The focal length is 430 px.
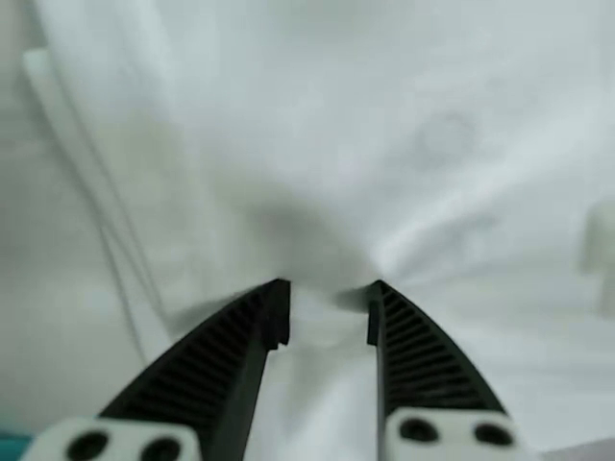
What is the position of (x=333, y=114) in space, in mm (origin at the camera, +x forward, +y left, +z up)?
(119, -7, 32)

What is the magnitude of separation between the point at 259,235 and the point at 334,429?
0.270 feet

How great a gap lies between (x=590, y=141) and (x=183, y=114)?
0.379 feet

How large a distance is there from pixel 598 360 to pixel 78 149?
18.7 centimetres

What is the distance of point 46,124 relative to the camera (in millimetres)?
115

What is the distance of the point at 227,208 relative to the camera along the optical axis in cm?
12.9

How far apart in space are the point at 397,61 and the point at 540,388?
0.128 m

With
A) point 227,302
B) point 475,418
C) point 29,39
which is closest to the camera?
point 475,418

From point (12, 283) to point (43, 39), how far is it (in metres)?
0.071

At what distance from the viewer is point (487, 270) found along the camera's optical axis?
0.142 meters

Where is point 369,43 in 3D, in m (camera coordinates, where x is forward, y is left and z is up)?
(0.112, -0.016, 0.049)

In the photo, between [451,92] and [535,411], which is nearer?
[451,92]

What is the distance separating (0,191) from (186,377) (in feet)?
0.259

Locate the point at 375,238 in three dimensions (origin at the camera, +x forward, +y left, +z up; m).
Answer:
(0.135, -0.021, -0.002)

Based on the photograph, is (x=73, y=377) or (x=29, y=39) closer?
(x=29, y=39)

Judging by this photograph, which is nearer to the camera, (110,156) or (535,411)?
(110,156)

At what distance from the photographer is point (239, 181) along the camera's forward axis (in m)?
0.126

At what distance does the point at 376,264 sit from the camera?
0.139m

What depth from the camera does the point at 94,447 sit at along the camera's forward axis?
0.074 meters

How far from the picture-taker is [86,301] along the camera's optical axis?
136mm

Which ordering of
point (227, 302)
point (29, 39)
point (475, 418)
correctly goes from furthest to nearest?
point (227, 302)
point (29, 39)
point (475, 418)

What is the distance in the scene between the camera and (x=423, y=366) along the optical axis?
93 millimetres

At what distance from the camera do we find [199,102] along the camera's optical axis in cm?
11.6
